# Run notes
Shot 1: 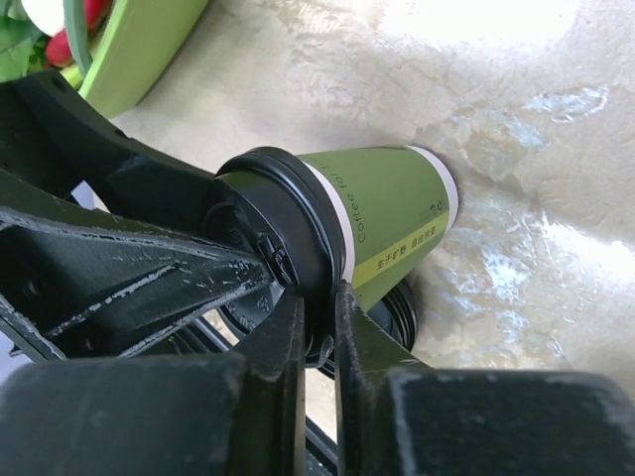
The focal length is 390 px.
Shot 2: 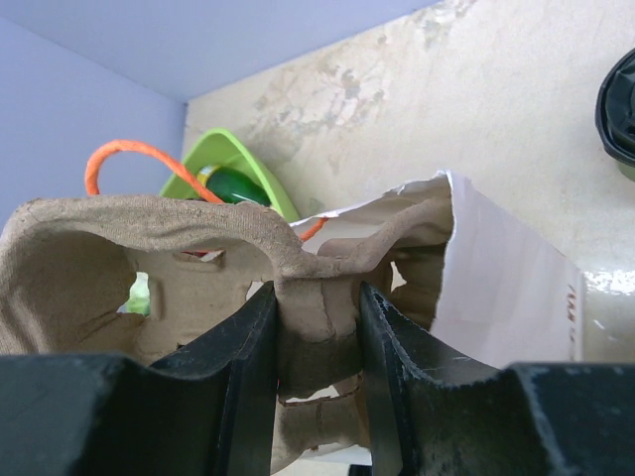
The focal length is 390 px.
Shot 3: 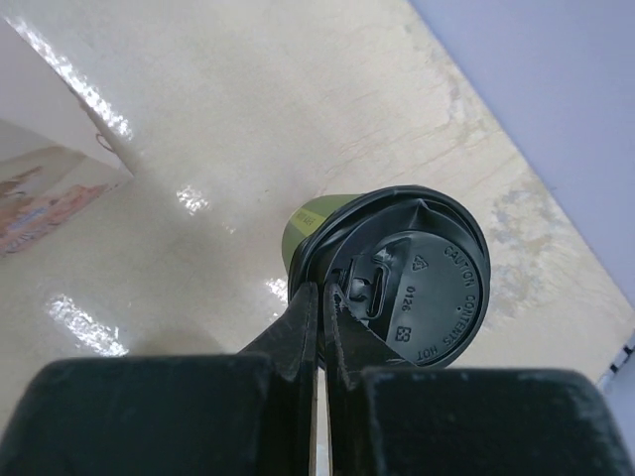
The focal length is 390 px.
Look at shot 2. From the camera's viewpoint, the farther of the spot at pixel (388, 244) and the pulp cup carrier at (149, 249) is the spot at pixel (388, 244).
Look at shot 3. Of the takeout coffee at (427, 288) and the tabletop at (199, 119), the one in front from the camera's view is the takeout coffee.
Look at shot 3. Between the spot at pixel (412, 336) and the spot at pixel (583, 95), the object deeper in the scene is the spot at pixel (583, 95).
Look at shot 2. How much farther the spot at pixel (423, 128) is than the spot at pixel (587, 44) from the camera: 0.093 m.
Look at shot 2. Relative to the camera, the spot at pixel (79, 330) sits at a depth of 0.141 m.
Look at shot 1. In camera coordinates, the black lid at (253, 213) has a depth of 0.137 m.
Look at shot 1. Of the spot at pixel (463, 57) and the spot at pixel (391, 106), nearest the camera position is the spot at pixel (463, 57).
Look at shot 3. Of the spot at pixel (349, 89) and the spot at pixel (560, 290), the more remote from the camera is the spot at pixel (560, 290).
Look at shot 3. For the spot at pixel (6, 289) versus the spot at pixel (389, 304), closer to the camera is the spot at pixel (389, 304).
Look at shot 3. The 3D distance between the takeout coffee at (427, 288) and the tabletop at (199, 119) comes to 0.234 m.
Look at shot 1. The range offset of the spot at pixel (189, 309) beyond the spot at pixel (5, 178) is 0.030 m.
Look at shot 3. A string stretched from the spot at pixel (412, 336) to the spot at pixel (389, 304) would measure 0.017 m.
